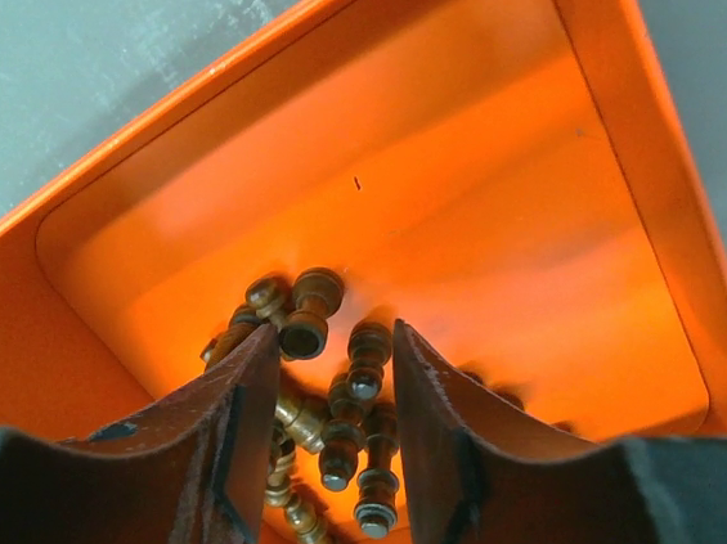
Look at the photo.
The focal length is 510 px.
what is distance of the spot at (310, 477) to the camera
About 208mm
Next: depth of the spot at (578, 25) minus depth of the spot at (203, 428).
About 38mm
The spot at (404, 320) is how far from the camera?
About 172mm
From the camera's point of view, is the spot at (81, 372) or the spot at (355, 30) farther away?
The spot at (81, 372)
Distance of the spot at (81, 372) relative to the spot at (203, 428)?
About 127mm
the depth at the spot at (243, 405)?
About 87mm
